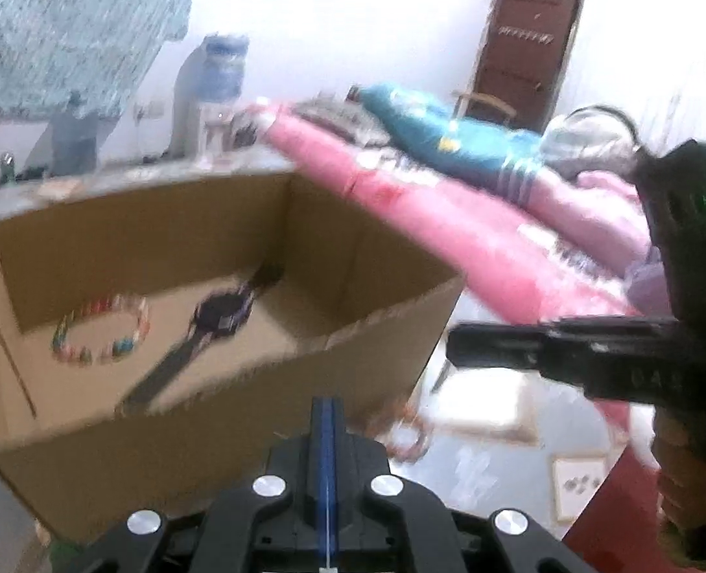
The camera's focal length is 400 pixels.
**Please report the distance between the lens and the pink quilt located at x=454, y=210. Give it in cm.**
63.9 centimetres

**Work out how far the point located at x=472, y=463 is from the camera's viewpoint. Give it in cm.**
27.5 centimetres

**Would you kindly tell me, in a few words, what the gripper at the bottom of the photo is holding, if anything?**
Nothing; it is empty

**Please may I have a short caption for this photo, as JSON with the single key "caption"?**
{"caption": "A watch and a beaded bracelet in an open cardboard box, with colourful bedding behind"}

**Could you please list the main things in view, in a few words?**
Cardboard box, watch, beaded bracelets, bedding, water bottle, door, gripper

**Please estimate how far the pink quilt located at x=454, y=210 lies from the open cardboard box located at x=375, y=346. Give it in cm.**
46.6 centimetres

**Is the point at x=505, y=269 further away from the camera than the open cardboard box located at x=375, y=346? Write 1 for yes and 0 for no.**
1

